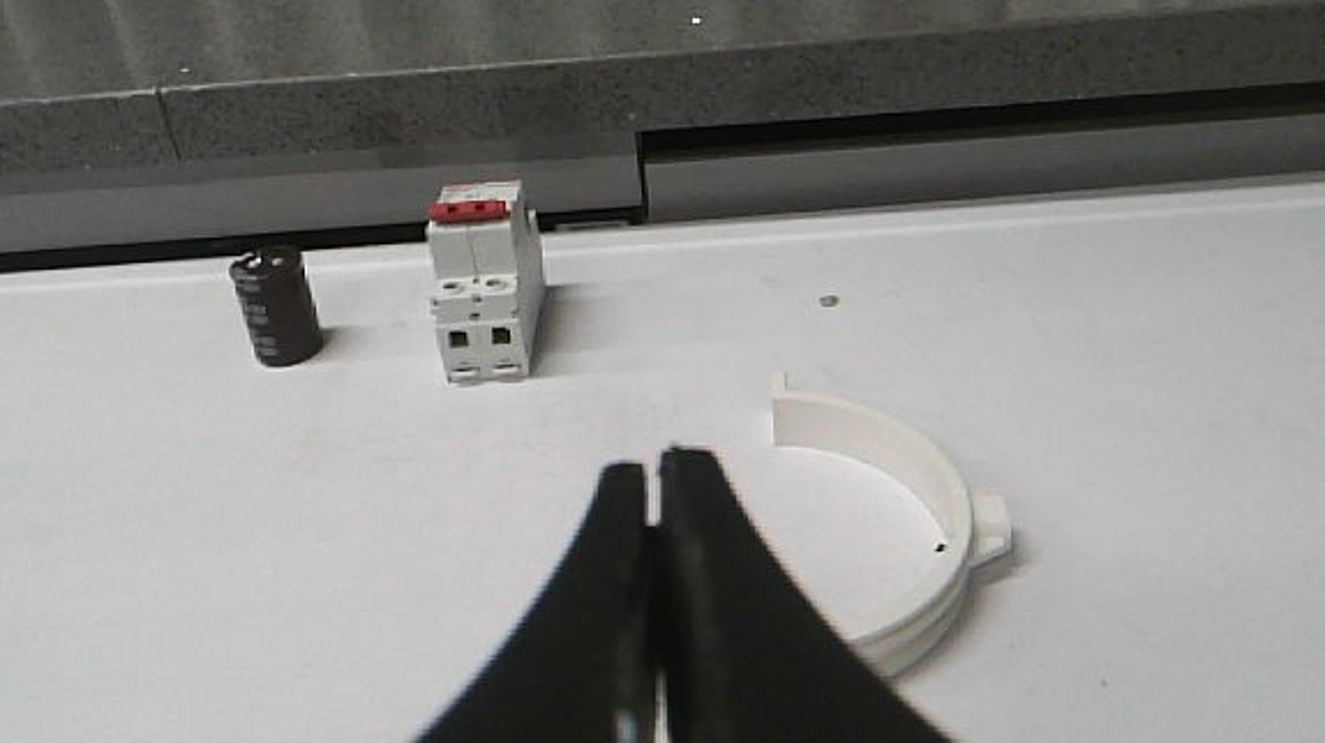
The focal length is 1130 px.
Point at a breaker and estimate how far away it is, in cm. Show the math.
Pixel: (483, 227)
Opposite edges: (480, 183), (493, 376)
Size in pixels = √((493 − 480)² + (376 − 183)²) = 193 px
Real size ≈ 8.2 cm
Depth = focal length × real size / size in pixels = 1130 × 8.2 / 193 = 48.0 cm
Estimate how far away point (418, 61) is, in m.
0.564
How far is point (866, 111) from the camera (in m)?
0.552
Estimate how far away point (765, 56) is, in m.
0.540
